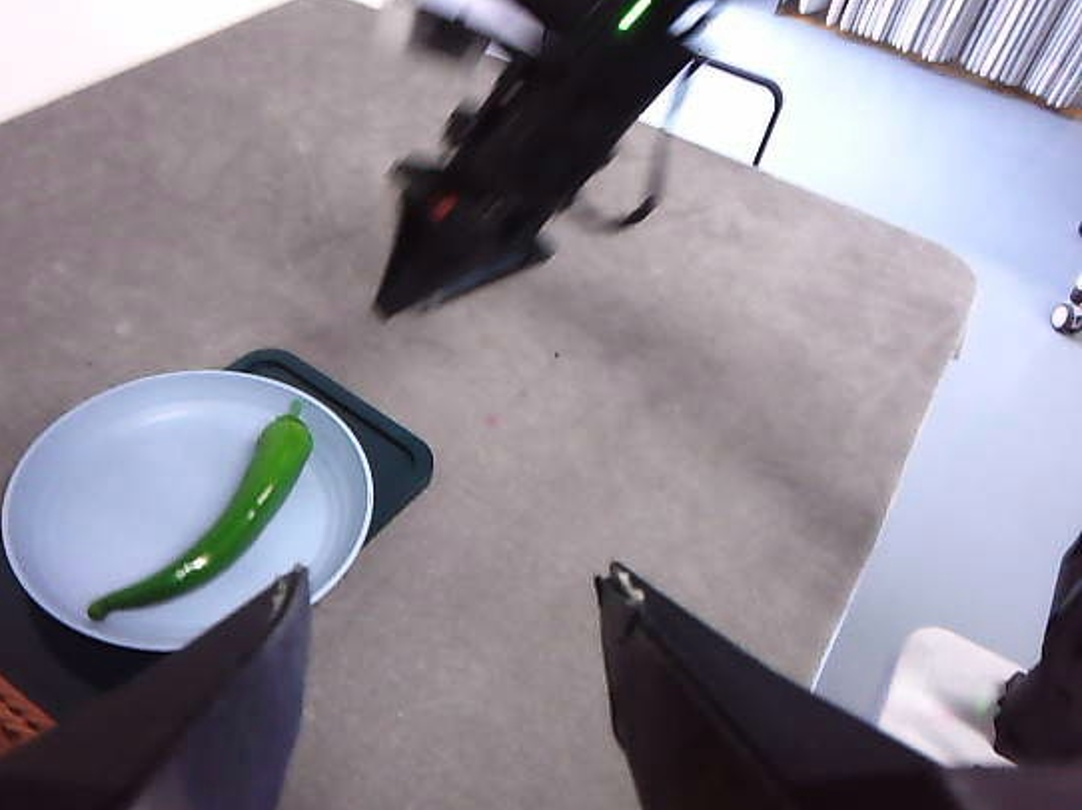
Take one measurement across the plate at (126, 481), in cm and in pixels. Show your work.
Real size: about 20.7 cm
Edges: (10, 564), (357, 445)
Size in pixels = sqrt((357 - 10)^2 + (564 - 445)^2) = 367 px
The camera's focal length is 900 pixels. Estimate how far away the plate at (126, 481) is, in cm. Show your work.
Depth = focal length * real size / size in pixels = 900 * 20.7 / 367 = 50.8 cm
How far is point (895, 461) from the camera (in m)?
0.651
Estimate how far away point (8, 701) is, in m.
0.398
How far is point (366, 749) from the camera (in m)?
0.082
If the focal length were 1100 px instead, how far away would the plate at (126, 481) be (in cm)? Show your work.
Depth = focal length * real size / size in pixels = 1100 * 20.7 / 367 = 62.0 cm
